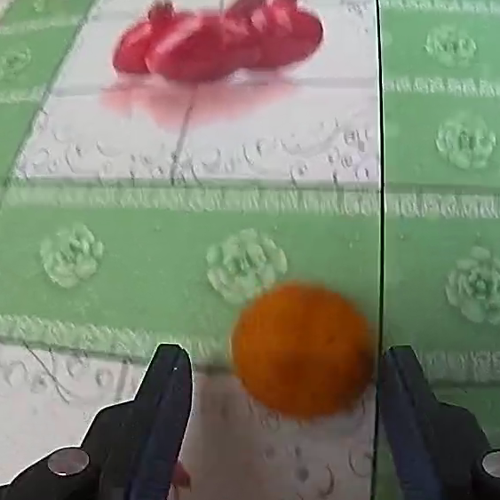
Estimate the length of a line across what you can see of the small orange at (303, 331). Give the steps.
Actual size ~ 3.3 cm
Edge pixels: (303, 281), (303, 420)
Size in the image = 420 - 281 = 139 px
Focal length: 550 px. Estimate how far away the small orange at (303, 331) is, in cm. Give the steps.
Distance = focal length * actual size / size in the image = 550 * 3.3 / 139 = 13.1 cm
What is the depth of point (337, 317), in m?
0.12
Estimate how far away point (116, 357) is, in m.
0.14
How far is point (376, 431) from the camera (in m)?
0.12
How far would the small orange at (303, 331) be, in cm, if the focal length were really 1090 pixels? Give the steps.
Distance = focal length * actual size / size in the image = 1090 * 3.3 / 139 = 25.9 cm
